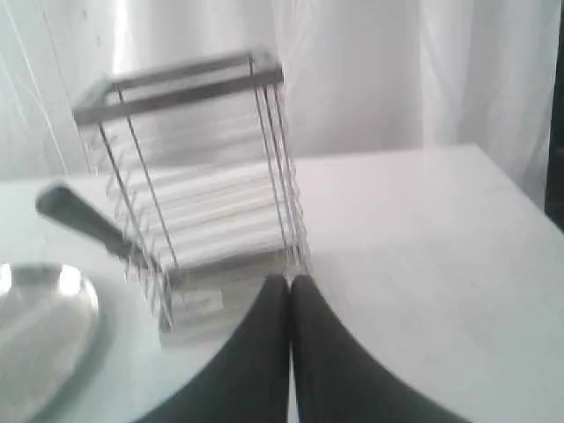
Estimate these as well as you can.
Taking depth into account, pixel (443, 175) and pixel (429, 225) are 177 mm apart.
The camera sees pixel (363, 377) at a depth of 66 mm.
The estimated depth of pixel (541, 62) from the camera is 718 mm.
